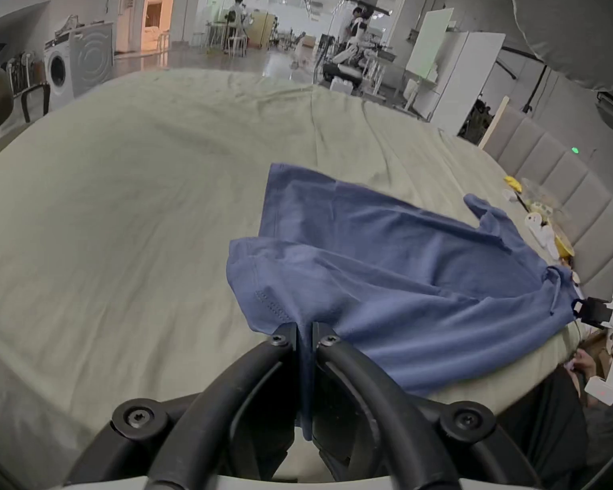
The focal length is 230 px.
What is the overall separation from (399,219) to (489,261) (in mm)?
194

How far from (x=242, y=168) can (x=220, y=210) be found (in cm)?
9.5

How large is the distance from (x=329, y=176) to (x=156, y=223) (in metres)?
0.264

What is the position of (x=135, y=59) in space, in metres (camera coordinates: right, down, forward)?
(-3.874, -4.070, 2.932)

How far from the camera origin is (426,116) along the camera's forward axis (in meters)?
3.004

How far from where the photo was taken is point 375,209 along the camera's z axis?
30.5 cm

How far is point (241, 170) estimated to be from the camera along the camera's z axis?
0.312 meters

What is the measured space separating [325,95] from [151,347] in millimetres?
884

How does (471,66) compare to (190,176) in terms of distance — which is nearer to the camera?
(190,176)

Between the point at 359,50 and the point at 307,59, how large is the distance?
8.239ft

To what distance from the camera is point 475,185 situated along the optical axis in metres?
0.565

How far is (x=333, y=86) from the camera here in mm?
2765

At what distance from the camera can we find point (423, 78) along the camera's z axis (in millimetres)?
2710

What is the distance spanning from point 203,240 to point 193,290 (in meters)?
0.059

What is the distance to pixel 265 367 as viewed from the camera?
7.3cm

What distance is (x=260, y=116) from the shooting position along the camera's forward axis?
45.7 cm

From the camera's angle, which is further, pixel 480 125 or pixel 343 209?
pixel 480 125

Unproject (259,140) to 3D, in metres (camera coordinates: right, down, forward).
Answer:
(-0.087, -0.190, 0.381)

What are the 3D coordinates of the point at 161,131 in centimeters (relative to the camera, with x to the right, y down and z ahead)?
(-27.8, -21.2, 34.0)

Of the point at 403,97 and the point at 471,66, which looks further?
the point at 403,97

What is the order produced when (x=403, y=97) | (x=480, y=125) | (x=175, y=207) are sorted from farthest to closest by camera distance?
(x=403, y=97) → (x=480, y=125) → (x=175, y=207)

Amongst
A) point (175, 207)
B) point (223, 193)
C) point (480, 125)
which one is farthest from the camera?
point (480, 125)

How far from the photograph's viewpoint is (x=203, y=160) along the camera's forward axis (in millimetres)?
310
